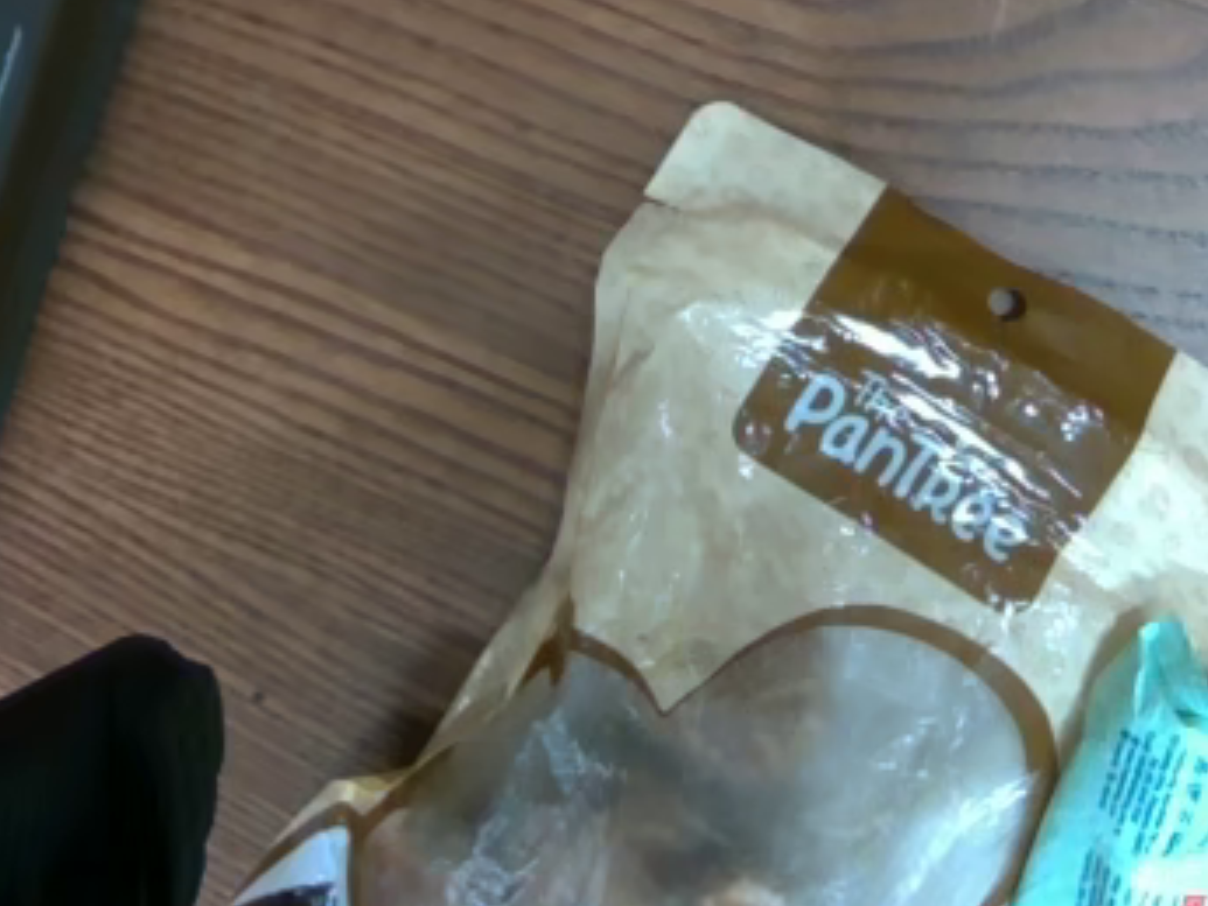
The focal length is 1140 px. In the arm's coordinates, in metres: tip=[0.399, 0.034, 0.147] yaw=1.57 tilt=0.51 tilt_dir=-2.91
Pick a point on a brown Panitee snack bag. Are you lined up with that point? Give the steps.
Brown Panitee snack bag: pixel (915, 480)
Where the gripper would land: (822, 503)
Error right in the image ≈ 0.018 m
Error up in the image ≈ 0.005 m
Image right, in the arm's axes = (cos(yaw), sin(yaw)) = (cos(1.57), sin(1.57)) = (0.001, 1.000)
Image up, in the arm's axes = (-sin(yaw), cos(yaw)) = (-1.000, 0.001)
Move = error right × image right + error up × image up = 0.018 × (0.001, 1.000) + 0.005 × (-1.000, 0.001) = (-0.005, 0.018) m
Goal = tip + move = (0.399, 0.034) + (-0.005, 0.018) = (0.394, 0.052) m
Distance to move = √((-0.005)² + 0.018²) = 0.019 m
Lined up (within 0.02 m)? 0.019 < 0.02, so yes
